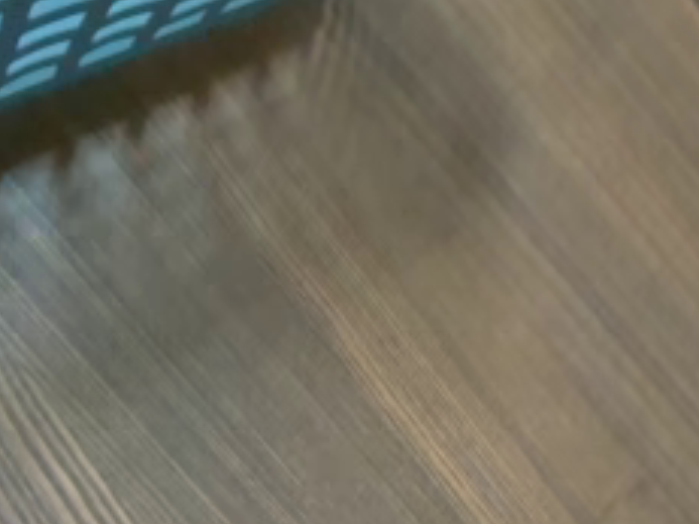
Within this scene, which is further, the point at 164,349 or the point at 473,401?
the point at 473,401

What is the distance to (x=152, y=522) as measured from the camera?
402 millimetres

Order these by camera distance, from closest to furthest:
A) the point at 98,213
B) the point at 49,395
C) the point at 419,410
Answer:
1. the point at 49,395
2. the point at 98,213
3. the point at 419,410

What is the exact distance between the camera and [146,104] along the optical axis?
1.529 ft

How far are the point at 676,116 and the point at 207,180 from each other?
1.033ft

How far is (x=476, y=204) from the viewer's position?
52.4cm

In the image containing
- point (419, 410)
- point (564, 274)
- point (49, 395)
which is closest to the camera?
point (49, 395)

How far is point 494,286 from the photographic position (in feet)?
1.675

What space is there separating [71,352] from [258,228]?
0.106m

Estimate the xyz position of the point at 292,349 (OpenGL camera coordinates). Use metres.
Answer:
(-0.026, -0.041, -0.453)

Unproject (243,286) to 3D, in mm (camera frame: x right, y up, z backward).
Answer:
(-48, -11, -454)

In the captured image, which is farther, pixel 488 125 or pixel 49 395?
pixel 488 125

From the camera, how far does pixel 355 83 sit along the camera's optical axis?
0.520 metres

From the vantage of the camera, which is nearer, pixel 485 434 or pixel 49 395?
pixel 49 395

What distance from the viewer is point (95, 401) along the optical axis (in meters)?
0.409

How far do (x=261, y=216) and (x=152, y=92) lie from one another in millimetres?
77

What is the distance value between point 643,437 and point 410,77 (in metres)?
0.231

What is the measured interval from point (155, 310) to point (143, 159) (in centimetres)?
7.2

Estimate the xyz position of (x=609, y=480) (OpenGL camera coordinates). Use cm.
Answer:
(13.5, -11.3, -49.8)

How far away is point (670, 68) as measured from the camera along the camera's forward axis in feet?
2.055

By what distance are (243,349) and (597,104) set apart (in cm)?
27.9

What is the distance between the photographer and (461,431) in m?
0.473

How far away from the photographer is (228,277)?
0.452m
